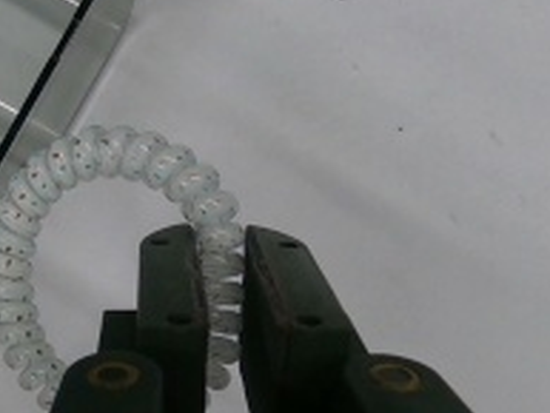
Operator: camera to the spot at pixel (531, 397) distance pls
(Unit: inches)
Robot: 7.8 in
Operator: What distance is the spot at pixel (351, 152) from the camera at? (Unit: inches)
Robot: 7.6 in
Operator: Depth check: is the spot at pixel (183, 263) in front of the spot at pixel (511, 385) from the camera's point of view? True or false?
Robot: True
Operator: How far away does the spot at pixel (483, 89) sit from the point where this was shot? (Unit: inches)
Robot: 7.9 in
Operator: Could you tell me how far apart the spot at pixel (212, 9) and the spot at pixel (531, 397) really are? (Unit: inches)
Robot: 6.0 in
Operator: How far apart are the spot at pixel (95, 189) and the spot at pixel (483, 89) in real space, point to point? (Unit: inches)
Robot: 4.7 in
